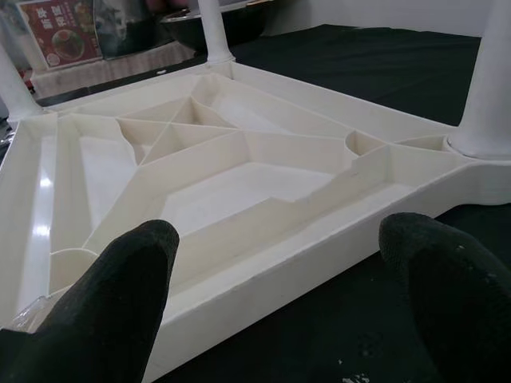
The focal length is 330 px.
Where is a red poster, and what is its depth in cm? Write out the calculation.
Position in the image: (61, 24)
Opposite edges: (33, 35), (93, 25)
Size in pixels = √((93 - 33)² + (35 - 25)²) = 61 px
True size ≈ 17.8 cm
Distance = focal length × true size / size in pixels = 330 × 17.8 / 61 = 96.3 cm
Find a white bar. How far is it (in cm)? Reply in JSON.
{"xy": [483, 135], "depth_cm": 21.3}
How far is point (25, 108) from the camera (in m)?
0.486
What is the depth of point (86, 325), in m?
0.058
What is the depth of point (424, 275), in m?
0.079
